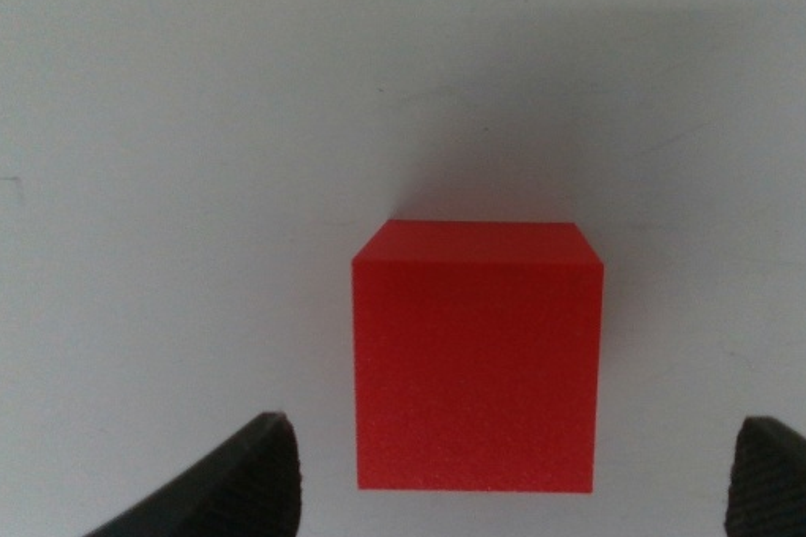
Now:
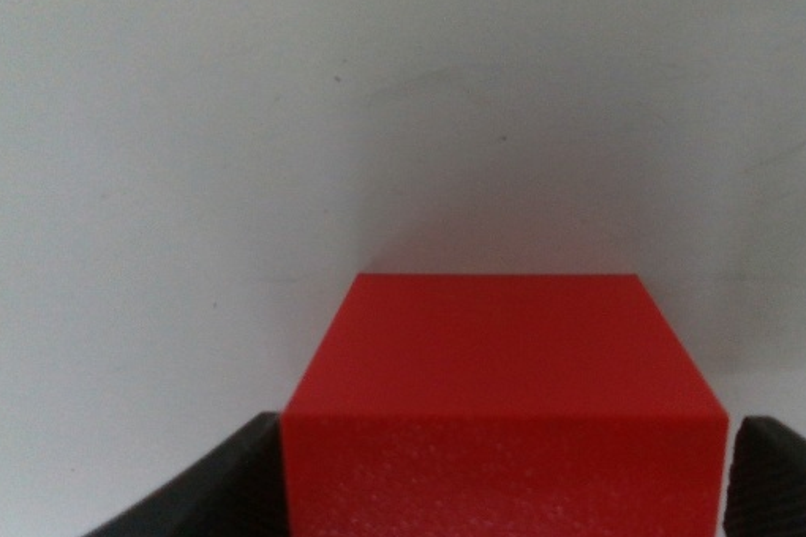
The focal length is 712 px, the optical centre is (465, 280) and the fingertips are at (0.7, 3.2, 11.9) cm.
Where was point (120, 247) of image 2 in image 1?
[231, 199]
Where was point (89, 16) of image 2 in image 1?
[222, 51]
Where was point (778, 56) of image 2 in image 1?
[660, 78]
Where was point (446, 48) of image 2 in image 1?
[450, 71]
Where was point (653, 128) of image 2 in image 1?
[582, 124]
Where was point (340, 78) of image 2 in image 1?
[382, 89]
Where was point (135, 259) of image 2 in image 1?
[240, 208]
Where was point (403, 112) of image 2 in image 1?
[422, 112]
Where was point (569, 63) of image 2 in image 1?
[527, 81]
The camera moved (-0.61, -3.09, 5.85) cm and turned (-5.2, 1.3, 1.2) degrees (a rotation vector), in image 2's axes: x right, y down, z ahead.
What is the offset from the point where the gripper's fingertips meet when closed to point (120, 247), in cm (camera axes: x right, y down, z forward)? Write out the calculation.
Same point in image 1: (231, 199)
Lens distortion: small
Corrected for the turn = (231, 199) rotated by (5.2, -1.3, -1.2) degrees = (207, 137)
Shift in y = 137 - 247 = -110 px
Pixels from centre = 137 - 280 = -143 px
Depth = (focal length * move down - pixels from centre * move ahead) / shift = (712 * (-3.09) - (-143) * 5.85) / (-110) = (-2200.08 - (-836.55)) / (-110) = -1363.53 / (-110) = 12.4 cm
Right of the camera = (x - centre x) * depth / focal length = (120 - 465) * 12.4 / 712 = -6.0 cm
Down from the camera = (y - centre y) * depth / focal length = (247 - 280) * 12.4 / 712 = -0.6 cm
From the fingertips = (right, down, depth) - fingertips = (-6.0, -0.6, 12.4) - (0.7, 3.2, 11.9) = (-6.7, -3.8, 0.5) cm
Between the fingers? no
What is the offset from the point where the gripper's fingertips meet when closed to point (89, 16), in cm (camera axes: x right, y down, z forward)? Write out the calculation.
Same point in image 1: (222, 51)
Lens distortion: small
Corrected for the turn = (222, 51) rotated by (5.2, -1.3, -1.2) degrees = (189, -19)
Shift in x = 189 - 89 = 100 px
Pixels from centre = 189 - 465 = -276 px
Depth = (focal length * move right - pixels from centre * move ahead) / shift = (712 * (-0.61) - (-276) * 5.85) / 100 = (-434.32 - (-1614.6)) / 100 = 1180.28 / 100 = 11.8 cm
Right of the camera = (x - centre x) * depth / focal length = (89 - 465) * 11.8 / 712 = -6.2 cm
Down from the camera = (y - centre y) * depth / focal length = (16 - 280) * 11.8 / 712 = -4.4 cm
From the fingertips = (right, down, depth) - fingertips = (-6.2, -4.4, 11.8) - (0.7, 3.2, 11.9) = (-6.9, -7.6, -0.1) cm
Between the fingers? no
